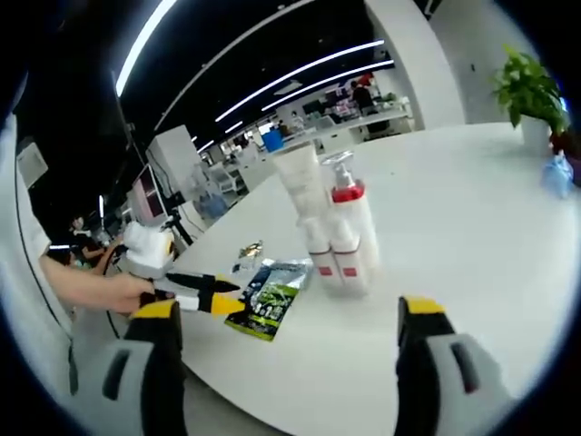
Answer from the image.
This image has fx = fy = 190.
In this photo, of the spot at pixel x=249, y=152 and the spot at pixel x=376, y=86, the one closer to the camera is the spot at pixel x=249, y=152.
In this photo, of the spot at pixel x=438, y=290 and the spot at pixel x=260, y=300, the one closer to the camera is the spot at pixel x=438, y=290.
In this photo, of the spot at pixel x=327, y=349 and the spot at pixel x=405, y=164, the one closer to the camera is the spot at pixel x=327, y=349.
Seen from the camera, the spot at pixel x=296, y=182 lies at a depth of 23.1 cm.
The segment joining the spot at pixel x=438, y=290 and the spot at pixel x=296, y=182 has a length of 22.8 cm.
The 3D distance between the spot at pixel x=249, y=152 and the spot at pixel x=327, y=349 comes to 332.5 cm.
